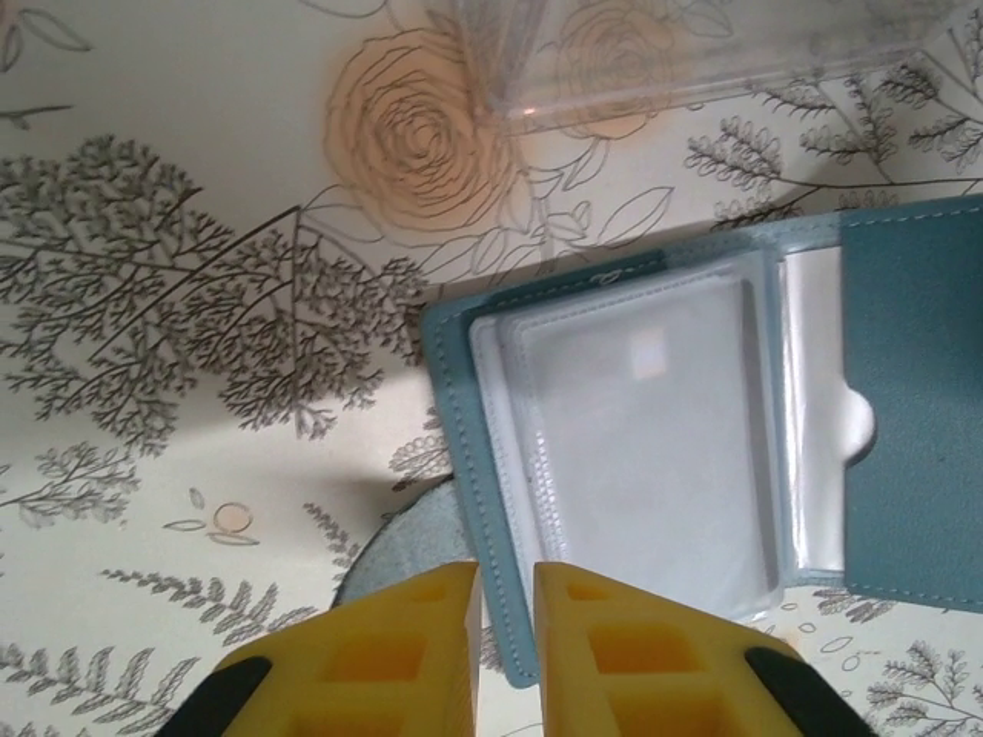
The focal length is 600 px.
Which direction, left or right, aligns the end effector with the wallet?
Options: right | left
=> right
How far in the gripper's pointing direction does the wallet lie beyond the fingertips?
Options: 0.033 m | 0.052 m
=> 0.052 m
